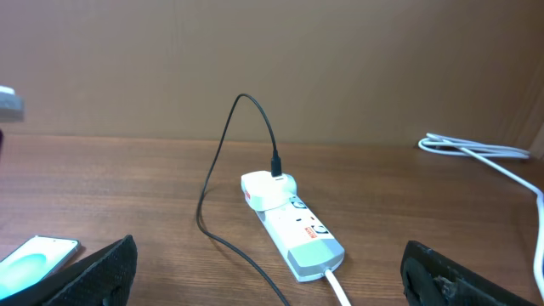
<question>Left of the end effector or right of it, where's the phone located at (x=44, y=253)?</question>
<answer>Left</answer>
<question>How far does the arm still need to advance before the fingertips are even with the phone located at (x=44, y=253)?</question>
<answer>~167 mm</answer>
